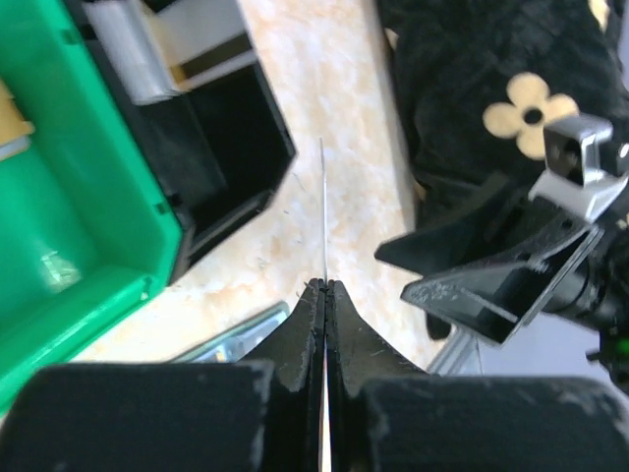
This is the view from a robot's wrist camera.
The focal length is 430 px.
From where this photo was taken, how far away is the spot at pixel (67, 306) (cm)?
24.1 cm

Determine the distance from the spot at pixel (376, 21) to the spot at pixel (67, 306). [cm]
55.0 cm

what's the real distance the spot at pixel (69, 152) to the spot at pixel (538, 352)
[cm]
84.1 cm

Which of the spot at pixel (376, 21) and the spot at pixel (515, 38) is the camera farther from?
the spot at pixel (376, 21)

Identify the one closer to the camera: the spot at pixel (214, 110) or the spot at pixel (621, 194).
the spot at pixel (214, 110)

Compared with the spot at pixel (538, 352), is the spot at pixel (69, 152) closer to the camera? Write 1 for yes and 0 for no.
1

